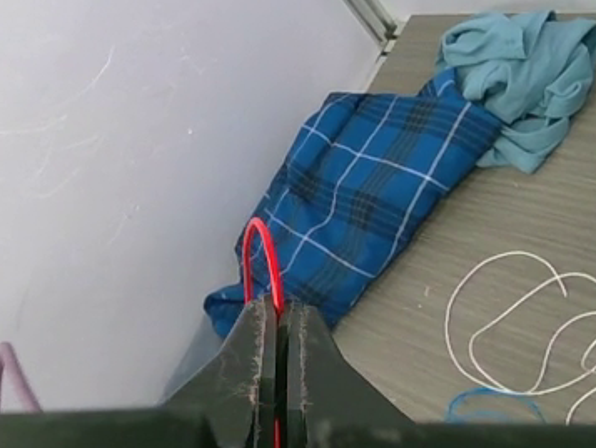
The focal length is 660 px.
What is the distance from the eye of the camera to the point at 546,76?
2.177 feet

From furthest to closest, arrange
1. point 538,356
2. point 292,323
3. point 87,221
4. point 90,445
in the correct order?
1. point 87,221
2. point 538,356
3. point 292,323
4. point 90,445

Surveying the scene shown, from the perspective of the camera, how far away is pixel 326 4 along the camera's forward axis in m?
0.912

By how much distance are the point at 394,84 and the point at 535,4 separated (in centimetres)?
19.8

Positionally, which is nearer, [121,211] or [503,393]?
[503,393]

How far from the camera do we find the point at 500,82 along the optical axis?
0.677 metres

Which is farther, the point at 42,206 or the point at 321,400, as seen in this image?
the point at 42,206

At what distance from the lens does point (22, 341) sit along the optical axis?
747 millimetres

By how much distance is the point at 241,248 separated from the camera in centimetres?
91.0

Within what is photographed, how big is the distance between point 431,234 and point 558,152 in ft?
0.510

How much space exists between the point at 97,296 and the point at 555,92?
0.565 metres

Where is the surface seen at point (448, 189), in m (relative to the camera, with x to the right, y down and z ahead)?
(0.159, -0.036, 0.695)

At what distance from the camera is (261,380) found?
0.095 m

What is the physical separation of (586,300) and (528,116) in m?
0.212

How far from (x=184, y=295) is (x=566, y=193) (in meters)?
0.492

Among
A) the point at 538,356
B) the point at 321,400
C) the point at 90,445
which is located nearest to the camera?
the point at 90,445

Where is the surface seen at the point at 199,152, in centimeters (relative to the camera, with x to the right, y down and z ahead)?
(-12.6, -9.0, 83.9)

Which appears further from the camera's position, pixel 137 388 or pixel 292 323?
pixel 137 388

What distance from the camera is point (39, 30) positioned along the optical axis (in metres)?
0.683

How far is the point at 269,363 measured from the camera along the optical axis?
0.103 metres

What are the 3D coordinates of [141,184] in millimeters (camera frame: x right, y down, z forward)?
(-191, -47, 798)

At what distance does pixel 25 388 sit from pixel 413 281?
454 millimetres

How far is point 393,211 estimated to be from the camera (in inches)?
27.42
